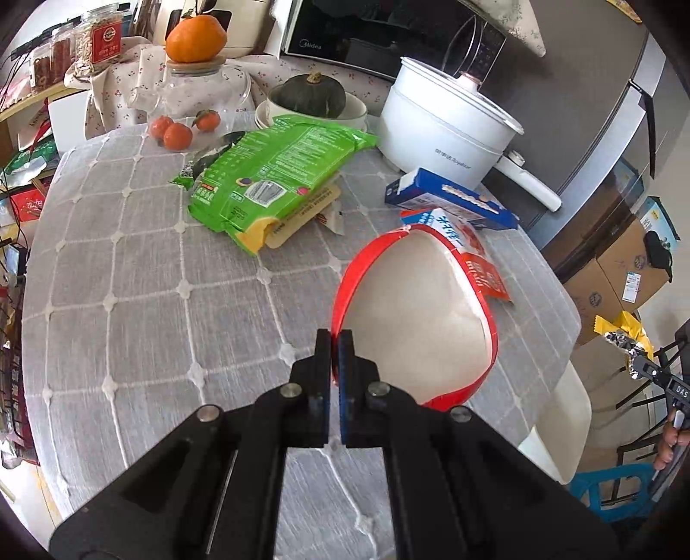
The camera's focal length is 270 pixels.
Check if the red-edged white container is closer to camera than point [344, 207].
yes
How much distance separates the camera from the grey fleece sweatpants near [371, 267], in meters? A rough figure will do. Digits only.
not in this picture
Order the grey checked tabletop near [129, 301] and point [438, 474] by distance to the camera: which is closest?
point [438, 474]
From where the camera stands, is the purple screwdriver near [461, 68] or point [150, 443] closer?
no purple screwdriver visible
